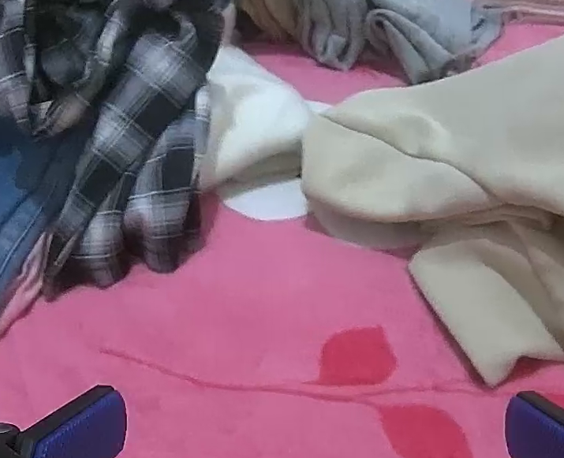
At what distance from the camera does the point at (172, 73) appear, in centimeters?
Around 42.6 cm.
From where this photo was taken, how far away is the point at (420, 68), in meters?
The point at (420, 68) sits about 0.589 m away.
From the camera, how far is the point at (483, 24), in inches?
That's 27.2 in.
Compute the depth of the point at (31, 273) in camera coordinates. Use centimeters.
About 41.8 cm from the camera.
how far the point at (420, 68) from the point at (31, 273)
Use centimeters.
Approximately 42.5 cm.
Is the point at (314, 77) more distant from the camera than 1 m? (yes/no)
No
